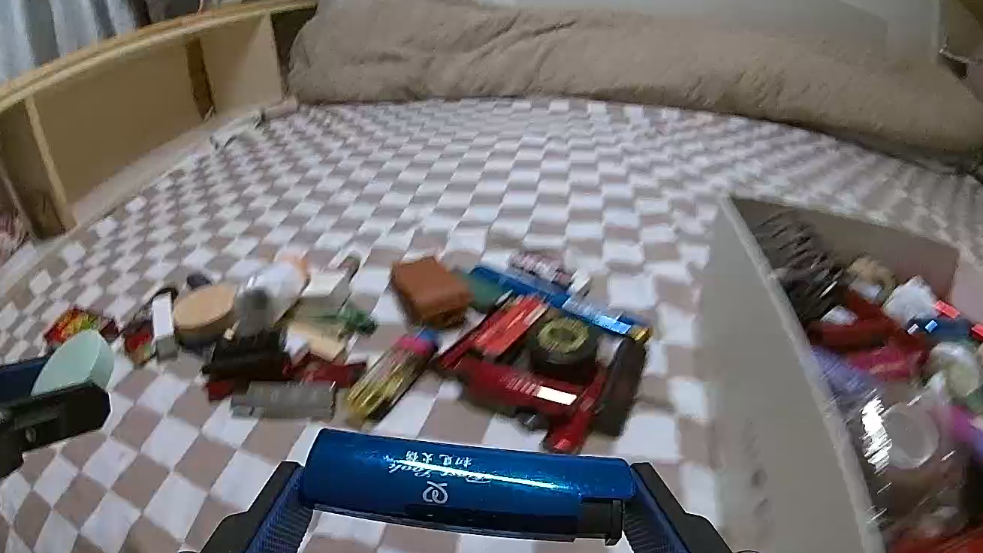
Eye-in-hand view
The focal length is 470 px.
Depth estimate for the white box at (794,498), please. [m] About 0.136 m
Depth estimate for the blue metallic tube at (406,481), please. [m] About 0.103 m
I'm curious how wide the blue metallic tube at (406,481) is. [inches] About 0.8 in
